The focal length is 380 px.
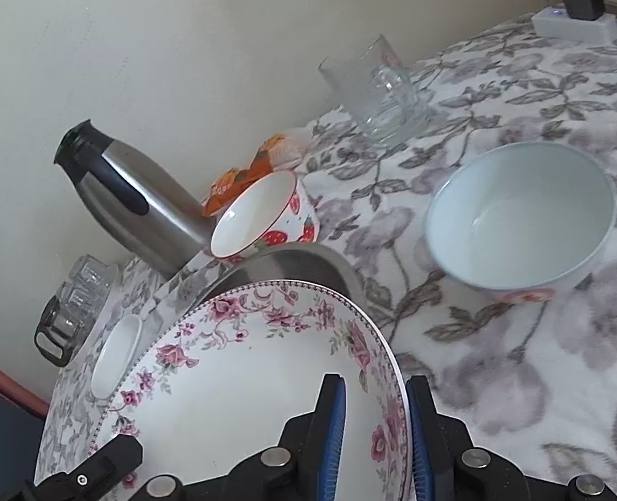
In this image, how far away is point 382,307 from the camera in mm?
268

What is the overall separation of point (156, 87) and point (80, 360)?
554mm

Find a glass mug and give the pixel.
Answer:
[373, 96]

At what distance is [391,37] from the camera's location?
542mm

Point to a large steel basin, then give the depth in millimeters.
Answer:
(296, 262), 280 millimeters

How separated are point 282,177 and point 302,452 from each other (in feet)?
1.089

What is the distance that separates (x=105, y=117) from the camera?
2.045 feet

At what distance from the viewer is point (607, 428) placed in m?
0.124

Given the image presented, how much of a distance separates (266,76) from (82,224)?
540 millimetres

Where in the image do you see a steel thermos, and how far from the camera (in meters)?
[130,185], 0.436 meters

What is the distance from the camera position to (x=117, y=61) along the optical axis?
558 millimetres

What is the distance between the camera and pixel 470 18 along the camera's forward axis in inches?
19.81

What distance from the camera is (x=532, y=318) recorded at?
0.190 m

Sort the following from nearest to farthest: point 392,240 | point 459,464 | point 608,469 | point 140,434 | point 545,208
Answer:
point 459,464
point 608,469
point 140,434
point 545,208
point 392,240

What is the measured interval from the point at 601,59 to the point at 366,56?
0.267 meters

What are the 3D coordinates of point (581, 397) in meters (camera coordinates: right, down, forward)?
(0.136, 0.073, 0.143)

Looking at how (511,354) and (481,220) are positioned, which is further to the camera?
(481,220)

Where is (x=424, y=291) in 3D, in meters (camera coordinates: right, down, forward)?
(0.081, 0.029, 0.255)

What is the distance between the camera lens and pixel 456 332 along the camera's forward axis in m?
0.216

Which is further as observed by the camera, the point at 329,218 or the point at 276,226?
the point at 329,218
